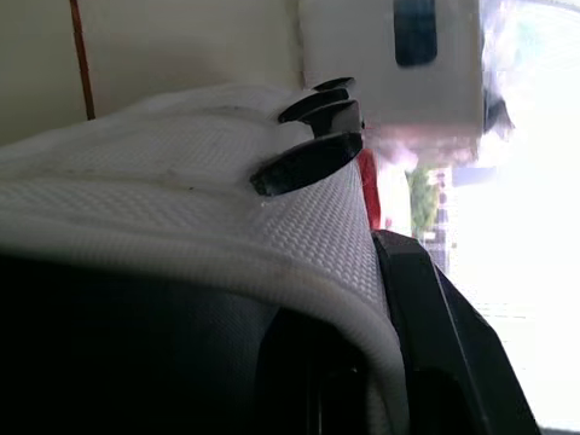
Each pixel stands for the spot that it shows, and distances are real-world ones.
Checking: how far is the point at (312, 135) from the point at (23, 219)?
Roughly 6 cm
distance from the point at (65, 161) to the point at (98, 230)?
Roughly 2 cm
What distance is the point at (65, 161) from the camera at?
Roughly 7 cm
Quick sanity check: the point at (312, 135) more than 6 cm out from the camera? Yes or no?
Yes
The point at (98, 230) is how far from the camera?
Roughly 6 cm
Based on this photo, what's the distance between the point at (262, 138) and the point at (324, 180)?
Roughly 2 cm
